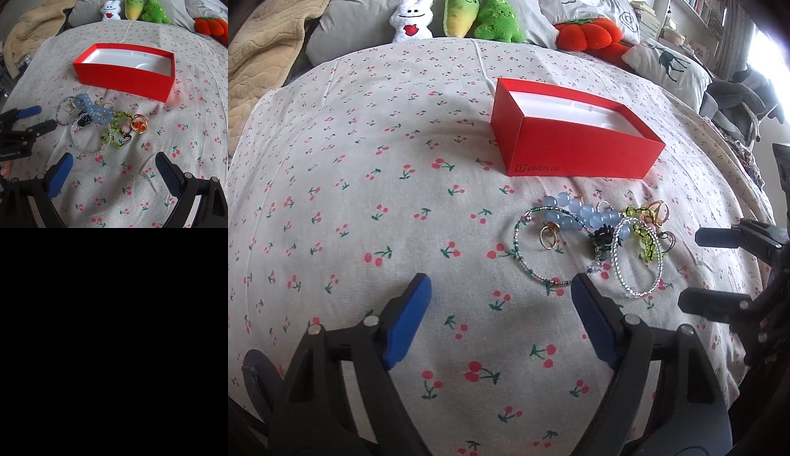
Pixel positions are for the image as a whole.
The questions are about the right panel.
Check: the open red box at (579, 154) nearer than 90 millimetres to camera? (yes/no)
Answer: no
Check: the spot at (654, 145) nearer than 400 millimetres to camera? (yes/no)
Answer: yes
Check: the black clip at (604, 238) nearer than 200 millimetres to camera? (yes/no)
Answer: yes
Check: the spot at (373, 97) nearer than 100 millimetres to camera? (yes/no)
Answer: no
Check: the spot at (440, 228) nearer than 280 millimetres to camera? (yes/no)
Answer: yes
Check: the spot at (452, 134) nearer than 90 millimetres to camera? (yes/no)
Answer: no
